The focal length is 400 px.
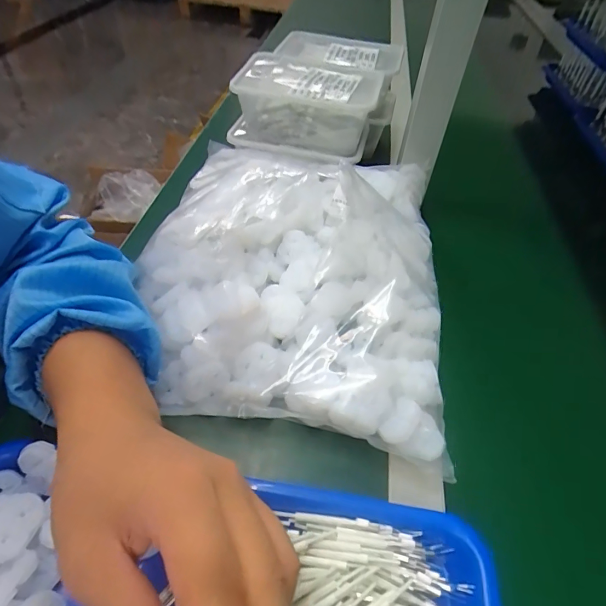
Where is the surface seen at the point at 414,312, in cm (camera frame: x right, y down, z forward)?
(10.2, 0.8, 36.3)

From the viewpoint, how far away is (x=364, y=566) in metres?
0.232

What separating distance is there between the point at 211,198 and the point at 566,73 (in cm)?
85.0

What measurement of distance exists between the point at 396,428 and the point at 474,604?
0.107 metres

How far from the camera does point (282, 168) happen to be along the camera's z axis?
0.429 m

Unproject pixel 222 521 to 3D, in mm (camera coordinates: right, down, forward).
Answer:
(-32, 87, 158)

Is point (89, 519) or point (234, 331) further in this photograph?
point (234, 331)

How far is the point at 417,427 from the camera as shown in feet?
0.955

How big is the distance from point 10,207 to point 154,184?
626 millimetres

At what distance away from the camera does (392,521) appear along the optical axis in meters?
0.249

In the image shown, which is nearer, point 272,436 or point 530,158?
point 272,436

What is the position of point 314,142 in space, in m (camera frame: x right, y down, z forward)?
(0.014, -0.187, 0.460)

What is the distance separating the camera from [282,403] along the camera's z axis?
0.296 meters

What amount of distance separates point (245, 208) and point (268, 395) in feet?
0.639

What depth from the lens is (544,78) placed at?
895mm

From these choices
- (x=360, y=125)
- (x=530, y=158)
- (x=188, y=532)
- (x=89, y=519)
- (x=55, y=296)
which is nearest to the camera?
(x=188, y=532)

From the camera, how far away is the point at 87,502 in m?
0.171

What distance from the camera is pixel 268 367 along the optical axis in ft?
1.027

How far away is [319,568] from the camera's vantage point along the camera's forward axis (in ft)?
0.772

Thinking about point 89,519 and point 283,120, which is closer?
point 89,519

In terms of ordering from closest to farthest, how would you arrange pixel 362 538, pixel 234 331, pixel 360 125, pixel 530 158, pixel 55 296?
pixel 362 538 → pixel 55 296 → pixel 234 331 → pixel 360 125 → pixel 530 158

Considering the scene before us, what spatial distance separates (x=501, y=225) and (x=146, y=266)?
2.026 feet

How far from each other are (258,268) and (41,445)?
0.694 ft
